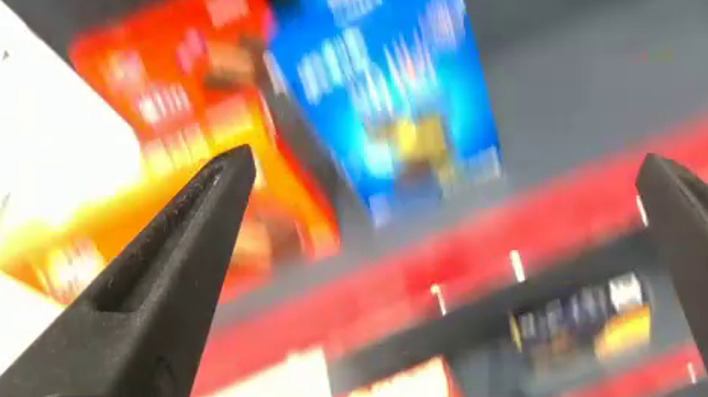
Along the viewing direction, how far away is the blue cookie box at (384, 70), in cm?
Looking through the camera, the blue cookie box at (384, 70) is about 23.3 centimetres away.
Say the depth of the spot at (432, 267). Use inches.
The spot at (432, 267) lies at roughly 11.8 inches from the camera.
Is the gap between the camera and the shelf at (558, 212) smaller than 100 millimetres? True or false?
false
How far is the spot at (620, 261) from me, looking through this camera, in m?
The distance between the lens and the spot at (620, 261) is 0.674 metres.
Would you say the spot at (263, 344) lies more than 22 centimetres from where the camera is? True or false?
true
